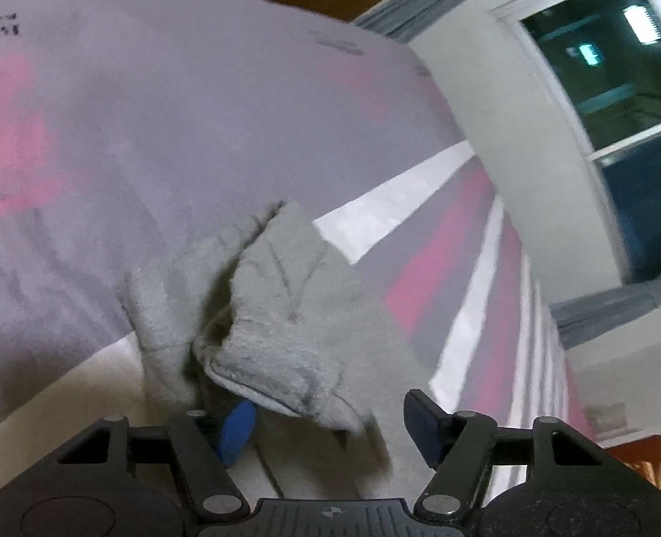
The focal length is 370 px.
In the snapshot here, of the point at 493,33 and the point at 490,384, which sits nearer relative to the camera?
the point at 490,384

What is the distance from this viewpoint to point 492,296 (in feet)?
2.048

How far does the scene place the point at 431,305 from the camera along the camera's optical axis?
415 millimetres

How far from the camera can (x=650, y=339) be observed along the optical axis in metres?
1.561

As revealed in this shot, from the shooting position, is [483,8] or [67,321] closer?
[67,321]

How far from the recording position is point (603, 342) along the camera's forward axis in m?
1.726

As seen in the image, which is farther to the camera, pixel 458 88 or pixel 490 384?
pixel 458 88

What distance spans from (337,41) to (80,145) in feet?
1.612

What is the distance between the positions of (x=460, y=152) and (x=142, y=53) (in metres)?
0.803

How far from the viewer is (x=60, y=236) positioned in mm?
151

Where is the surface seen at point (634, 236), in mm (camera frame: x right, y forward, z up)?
(1605, 1492, 219)

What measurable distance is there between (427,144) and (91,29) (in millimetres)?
593

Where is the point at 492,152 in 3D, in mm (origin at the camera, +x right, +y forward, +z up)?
(785, 1653, 583)

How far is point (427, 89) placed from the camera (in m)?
0.894

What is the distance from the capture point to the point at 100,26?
0.201 m

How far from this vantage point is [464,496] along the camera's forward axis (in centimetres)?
5.9

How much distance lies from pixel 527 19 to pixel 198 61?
1812 millimetres
